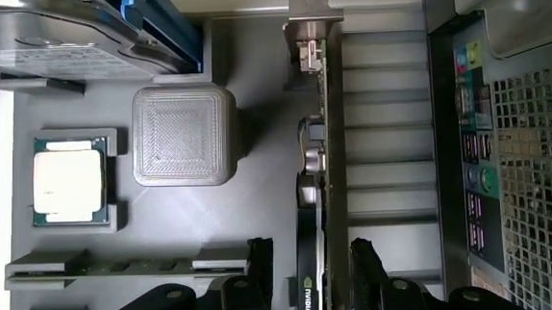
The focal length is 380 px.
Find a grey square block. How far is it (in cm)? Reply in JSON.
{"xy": [184, 134], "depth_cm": 10.6}
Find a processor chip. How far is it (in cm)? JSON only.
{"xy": [68, 181], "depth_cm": 23.1}
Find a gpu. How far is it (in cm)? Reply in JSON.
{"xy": [322, 151], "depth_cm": 17.0}
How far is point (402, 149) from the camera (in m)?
0.250
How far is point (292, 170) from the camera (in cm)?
24.6
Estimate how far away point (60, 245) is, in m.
0.241
